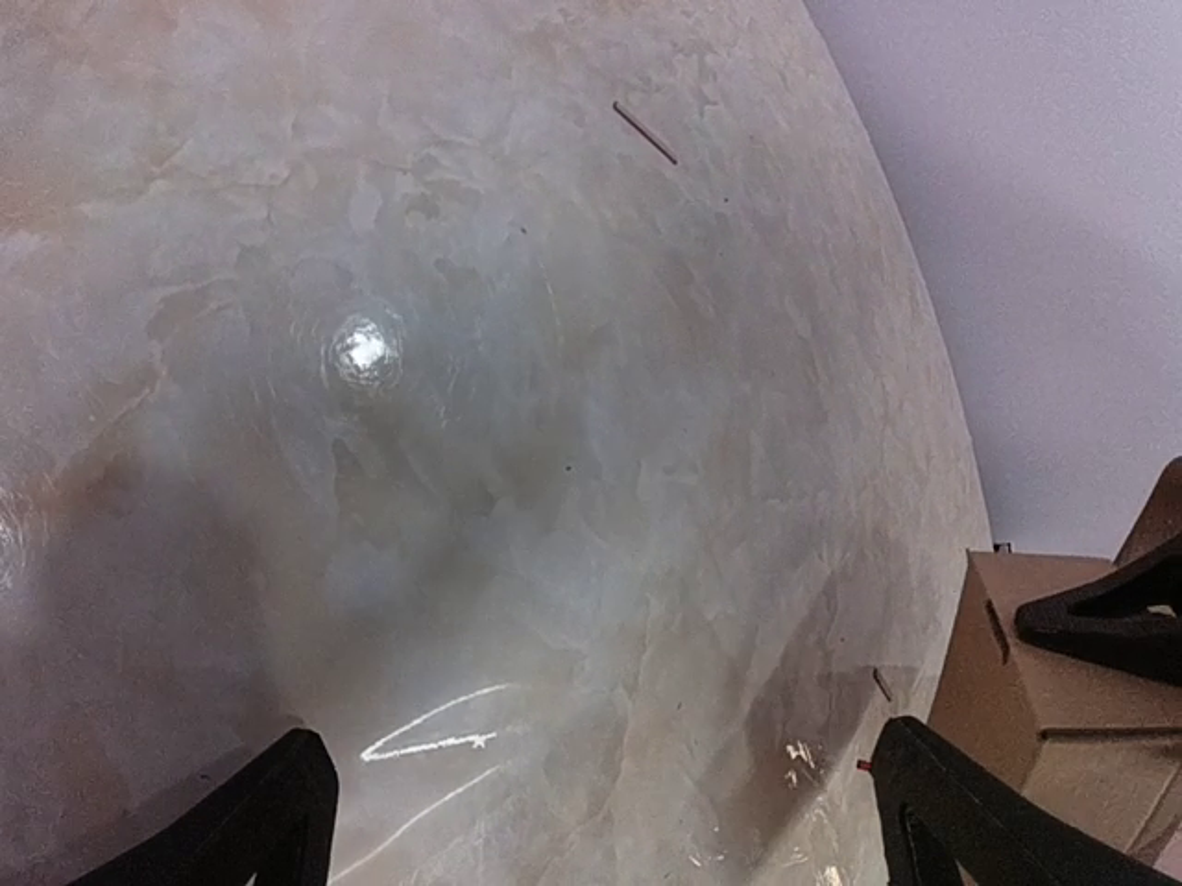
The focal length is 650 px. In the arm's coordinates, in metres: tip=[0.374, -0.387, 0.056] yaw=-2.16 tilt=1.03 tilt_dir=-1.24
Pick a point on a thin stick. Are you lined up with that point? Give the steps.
Thin stick: at (617, 106)
Going straight down, the gripper lands at: (446, 735)
Offset right in the image ≈ 0.052 m
Offset up in the image ≈ 0.197 m
Image right, in the arm's axes = (cos(yaw), sin(yaw)) = (cos(-2.16), sin(-2.16)) = (-0.556, -0.831)
Image up, in the arm's axes = (-sin(yaw), cos(yaw)) = (0.831, -0.556)
Move = offset right * image right + offset up * image up = 0.052 * (-0.556, -0.831) + 0.197 * (0.831, -0.556) = (0.135, -0.153) m
Goal = tip + move = (0.374, -0.387) + (0.135, -0.153) = (0.509, -0.540) m
Length of the move = sqrt(0.135^2 + (-0.153)^2) = 0.204 m
Lined up (within 0.02 m)? 0.204 >= 0.02, so no
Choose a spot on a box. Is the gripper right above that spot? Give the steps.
Box: at (1081, 737)
Going straight down, the gripper lands at: (446, 735)
Offset right in the image ≈ 0.097 m
Offset up in the image ≈ -0.014 m
Image right, in the arm's axes = (cos(yaw), sin(yaw)) = (cos(-2.16), sin(-2.16)) = (-0.556, -0.831)
Image up, in the arm's axes = (-sin(yaw), cos(yaw)) = (0.831, -0.556)
Move = offset right * image right + offset up * image up = 0.097 * (-0.556, -0.831) + (-0.014) * (0.831, -0.556) = (-0.066, -0.073) m
Goal = tip + move = (0.374, -0.387) + (-0.066, -0.073) = (0.308, -0.460) m
Length of the move = sqrt((-0.066)^2 + (-0.073)^2) = 0.098 m
Lined up (within 0.02 m)? 0.098 >= 0.02, so no
